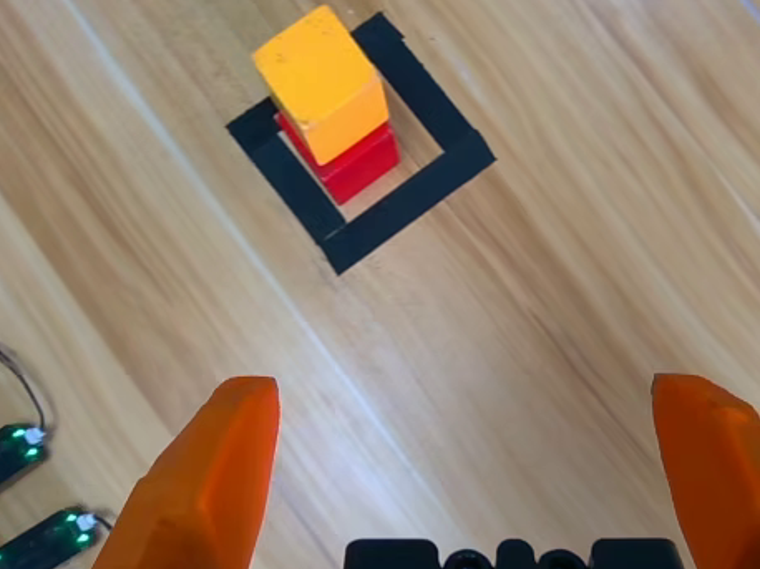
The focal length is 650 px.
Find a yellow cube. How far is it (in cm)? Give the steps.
Pixel: (326, 83)
Edge pixels: (284, 111), (364, 55)
Size in pixels = sqrt((364 - 284)**2 + (111 - 55)**2) = 98 px
Physical size ~ 3.9 cm
Distance from the camera = focal length * physical size / size in pixels = 650 * 3.9 / 98 = 25.9 cm
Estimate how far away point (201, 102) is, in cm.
34.5
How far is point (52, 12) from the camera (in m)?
0.35
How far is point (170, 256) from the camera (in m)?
0.34
